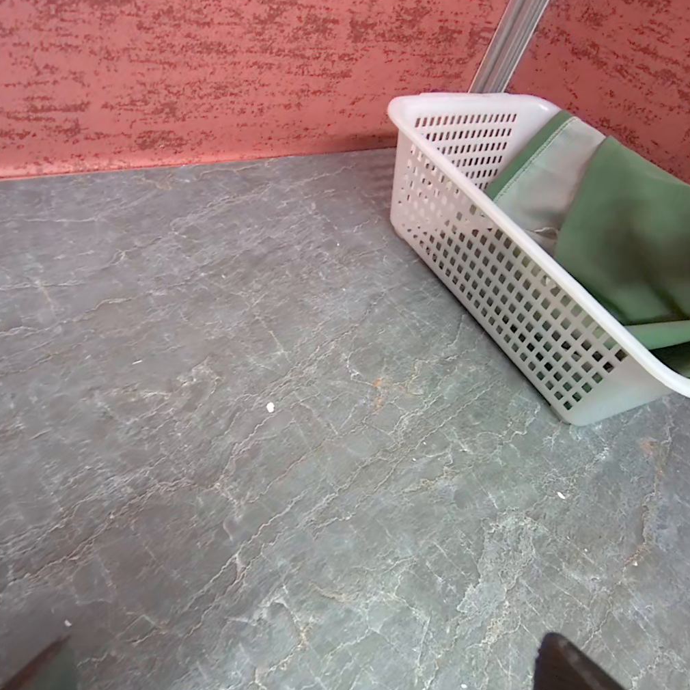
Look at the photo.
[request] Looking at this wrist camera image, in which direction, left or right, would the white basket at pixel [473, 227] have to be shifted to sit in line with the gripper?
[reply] left
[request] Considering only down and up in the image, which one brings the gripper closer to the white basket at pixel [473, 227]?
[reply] up
